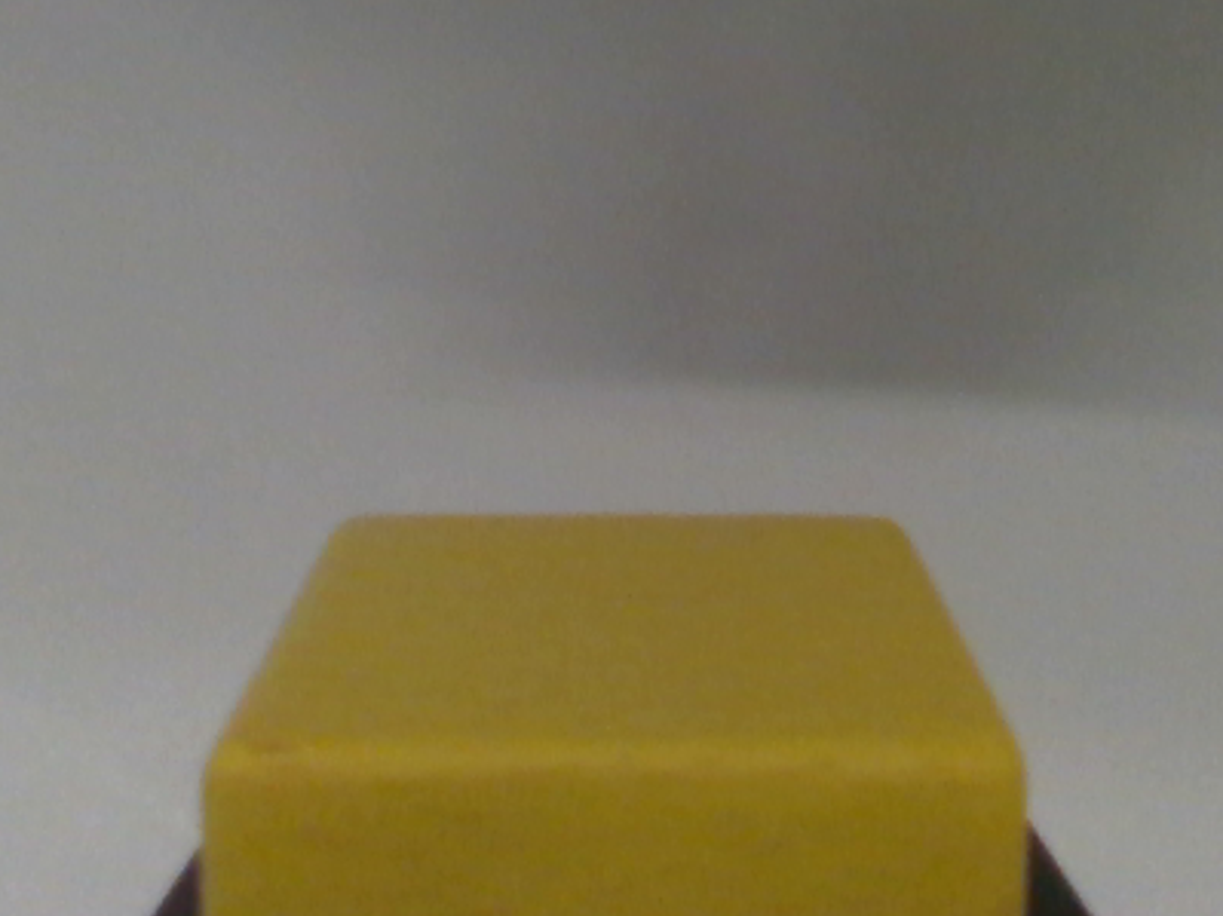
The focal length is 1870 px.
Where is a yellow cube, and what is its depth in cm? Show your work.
Position in the image: (519, 736)
Edge pixels: (225, 735), (1009, 735)
Size in the image = 1009 - 225 = 784 px
Real size ~ 4.1 cm
Depth = focal length * real size / size in the image = 1870 * 4.1 / 784 = 9.8 cm
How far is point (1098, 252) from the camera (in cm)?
20.6
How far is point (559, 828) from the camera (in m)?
0.10
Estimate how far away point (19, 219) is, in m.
0.20
